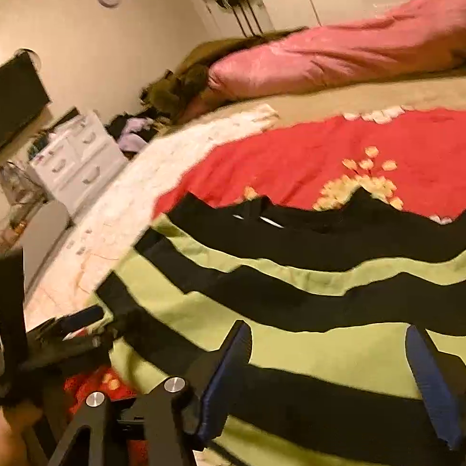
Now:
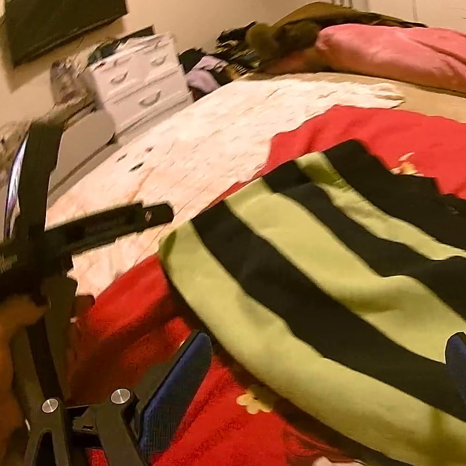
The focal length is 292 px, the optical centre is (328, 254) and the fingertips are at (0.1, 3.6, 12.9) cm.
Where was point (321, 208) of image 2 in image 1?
[163, 258]
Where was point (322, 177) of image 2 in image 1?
[169, 232]
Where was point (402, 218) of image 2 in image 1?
[217, 247]
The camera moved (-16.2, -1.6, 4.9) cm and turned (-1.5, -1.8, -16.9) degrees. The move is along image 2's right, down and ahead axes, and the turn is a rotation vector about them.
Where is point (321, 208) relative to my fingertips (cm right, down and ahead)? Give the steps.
Same point in image 1: (163, 258)
Lens distortion: too large to triangulate
Depth ≈ 24.8 cm
Right of the camera = (x − centre x) × depth / focal length = (321 − 328) × 24.8 / 292 = -0.6 cm
Down from the camera = (y − centre y) × depth / focal length = (208 − 254) × 24.8 / 292 = -3.9 cm
Offset = (right, down, depth) − fingertips = (-0.6, -3.9, 24.8) − (0.1, 3.6, 12.9) = (-0.7, -7.5, 11.9) cm
If I closed now, would that point be between the fingertips? no
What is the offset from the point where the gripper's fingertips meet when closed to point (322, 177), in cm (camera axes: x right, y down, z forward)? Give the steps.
Same point in image 1: (169, 232)
Lens distortion: too large to triangulate
Depth ≈ 27.4 cm
Right of the camera ≈ -0.6 cm
Down from the camera ≈ -7.4 cm
Offset = (right, down, depth) − fingertips = (-0.6, -7.4, 27.4) − (0.1, 3.6, 12.9) = (-0.7, -11.0, 14.5) cm
If I closed now, would that point be between the fingertips? no
